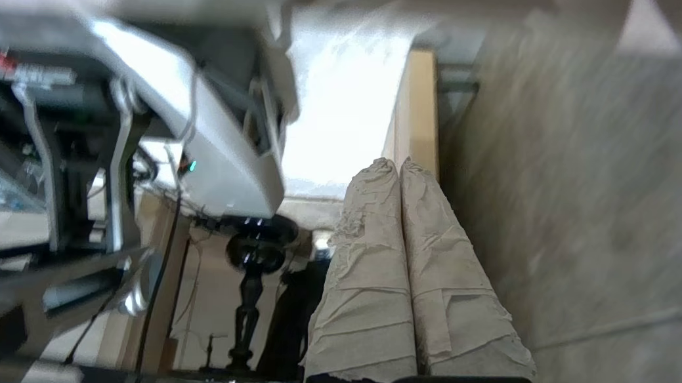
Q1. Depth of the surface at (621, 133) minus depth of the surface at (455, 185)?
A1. -46.8cm

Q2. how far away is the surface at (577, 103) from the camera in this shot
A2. 38.9cm

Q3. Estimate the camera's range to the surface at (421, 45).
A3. 72.8cm

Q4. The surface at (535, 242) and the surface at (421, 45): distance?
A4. 42.1cm

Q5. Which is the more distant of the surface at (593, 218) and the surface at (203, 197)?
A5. the surface at (203, 197)

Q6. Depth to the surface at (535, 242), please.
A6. 44.6cm

